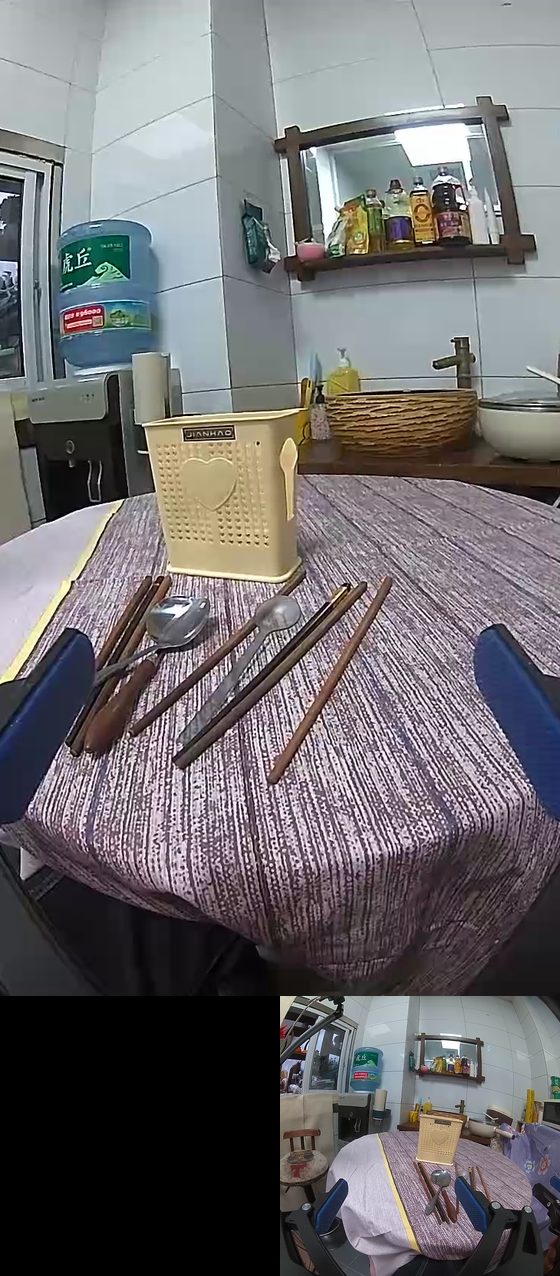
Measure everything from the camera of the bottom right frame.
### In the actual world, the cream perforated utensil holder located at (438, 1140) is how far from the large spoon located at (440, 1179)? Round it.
The distance of the cream perforated utensil holder located at (438, 1140) from the large spoon located at (440, 1179) is about 14 cm.

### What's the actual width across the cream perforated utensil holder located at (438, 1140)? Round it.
The width of the cream perforated utensil holder located at (438, 1140) is 13 cm.

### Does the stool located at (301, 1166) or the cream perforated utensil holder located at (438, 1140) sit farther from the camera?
When the stool located at (301, 1166) and the cream perforated utensil holder located at (438, 1140) are compared by camera distance, the farther is the stool.

